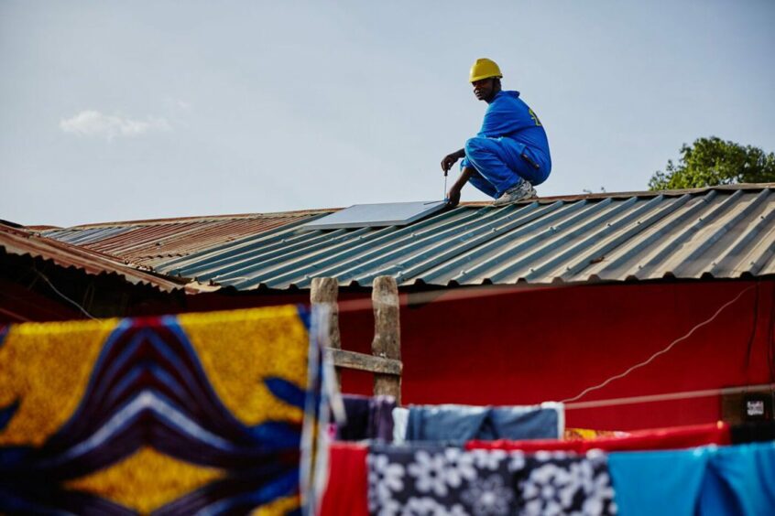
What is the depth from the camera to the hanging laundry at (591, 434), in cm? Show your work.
Edges: (564, 434), (625, 434)
Actual size across the view ~ 31.6 cm
Apparent size = 625 - 564 = 61 px
Focal length ~ 900 px
Distance from the camera = focal length * actual size / apparent size = 900 * 31.6 / 61 = 466.2 cm
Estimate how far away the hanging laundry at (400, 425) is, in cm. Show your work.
Edges: (400, 406), (400, 443)
Actual size across the view ~ 16.7 cm
Apparent size = 443 - 406 = 37 px
Distance from the camera = focal length * actual size / apparent size = 900 * 16.7 / 37 = 406.2 cm
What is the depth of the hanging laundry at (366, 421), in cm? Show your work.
Edges: (338, 426), (394, 426)
Actual size across the view ~ 25.8 cm
Apparent size = 394 - 338 = 56 px
Distance from the camera = focal length * actual size / apparent size = 900 * 25.8 / 56 = 414.6 cm
